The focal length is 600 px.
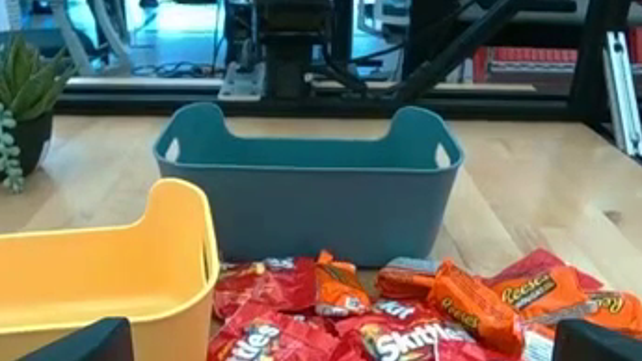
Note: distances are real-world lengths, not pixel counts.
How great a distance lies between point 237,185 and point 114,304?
10.4 centimetres

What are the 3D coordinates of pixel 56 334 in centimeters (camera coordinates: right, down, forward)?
(-9.8, 5.7, 21.4)

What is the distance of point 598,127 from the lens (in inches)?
29.20

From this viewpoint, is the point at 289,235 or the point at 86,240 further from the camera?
the point at 289,235

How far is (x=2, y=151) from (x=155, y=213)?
22.3cm

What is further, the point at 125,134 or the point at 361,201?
the point at 125,134

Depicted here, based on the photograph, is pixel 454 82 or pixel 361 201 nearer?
pixel 361 201

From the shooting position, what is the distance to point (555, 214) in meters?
0.510

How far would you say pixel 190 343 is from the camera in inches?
9.70

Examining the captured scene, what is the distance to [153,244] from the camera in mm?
354

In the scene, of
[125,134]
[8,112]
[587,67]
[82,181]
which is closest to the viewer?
[8,112]

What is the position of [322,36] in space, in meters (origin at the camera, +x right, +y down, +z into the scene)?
(0.001, -0.158, 0.689)

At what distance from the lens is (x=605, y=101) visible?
2.421 feet

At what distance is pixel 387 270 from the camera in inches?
14.99

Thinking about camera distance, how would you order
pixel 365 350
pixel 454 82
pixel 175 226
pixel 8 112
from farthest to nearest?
pixel 454 82, pixel 8 112, pixel 175 226, pixel 365 350

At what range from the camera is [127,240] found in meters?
0.352

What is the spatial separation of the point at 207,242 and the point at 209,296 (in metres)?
0.043

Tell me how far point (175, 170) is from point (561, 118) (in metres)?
0.547

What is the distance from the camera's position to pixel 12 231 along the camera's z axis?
0.451 meters

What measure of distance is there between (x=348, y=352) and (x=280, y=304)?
0.223ft

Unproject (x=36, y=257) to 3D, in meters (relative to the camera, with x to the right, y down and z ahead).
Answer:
(-0.166, 0.045, 0.342)

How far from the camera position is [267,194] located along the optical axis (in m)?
0.376

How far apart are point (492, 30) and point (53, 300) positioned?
1.794 ft
